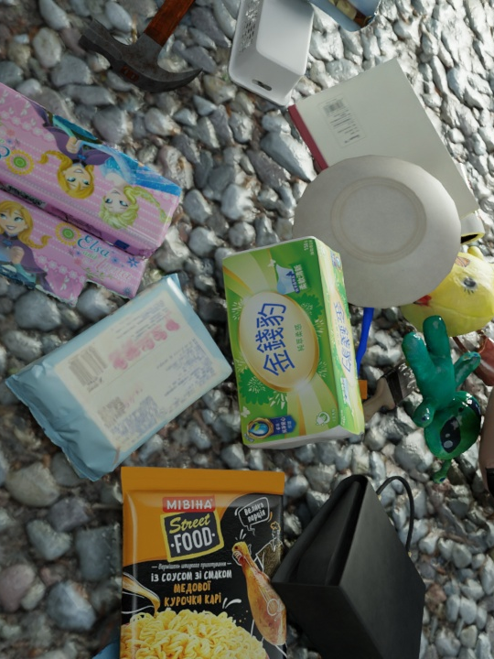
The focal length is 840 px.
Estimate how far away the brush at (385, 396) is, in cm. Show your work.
Edges: (364, 416), (411, 370)
True size across the line of sight ≈ 7.2 cm
Size in the image = √((411 - 364)² + (416 - 370)²) = 66 px
Depth = focal length × true size / size in the image = 840 × 7.2 / 66 = 91.6 cm
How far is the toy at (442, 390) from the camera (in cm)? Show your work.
Edges: (424, 320), (447, 473)
True size across the line of sight ≈ 17.3 cm
Size in the image = √((447 - 424)² + (473 - 320)²) = 155 px
Depth = focal length × true size / size in the image = 840 × 17.3 / 155 = 93.8 cm
